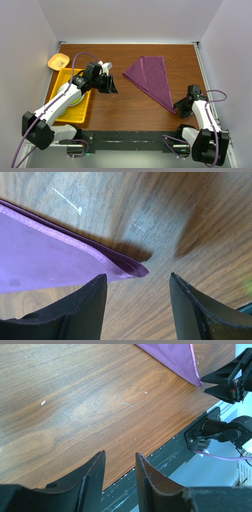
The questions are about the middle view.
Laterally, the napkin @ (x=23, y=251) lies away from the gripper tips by 0.100 m to the left.
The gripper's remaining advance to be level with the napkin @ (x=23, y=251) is 0.032 m.
